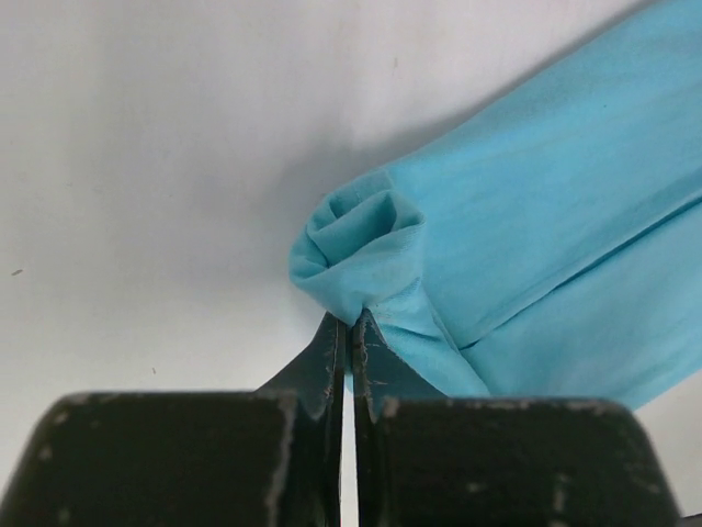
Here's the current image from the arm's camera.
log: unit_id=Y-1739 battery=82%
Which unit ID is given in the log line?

The unit ID is Y-1739.

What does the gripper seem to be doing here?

It seems to be gripping or handling a piece of folded cloth.

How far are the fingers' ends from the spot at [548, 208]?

9.7 cm

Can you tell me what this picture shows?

A dark two-fingered gripper is at the edge of a folded light blue cloth lying on a pale surface.

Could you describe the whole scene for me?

A light blue piece of fabric, folded and bunched up at one end, stretches from the middle of the view toward the upper right. The tips of a dark gripper meet the bunched end from below. The surface underneath is whitish, with a few tiny dark specks on it.

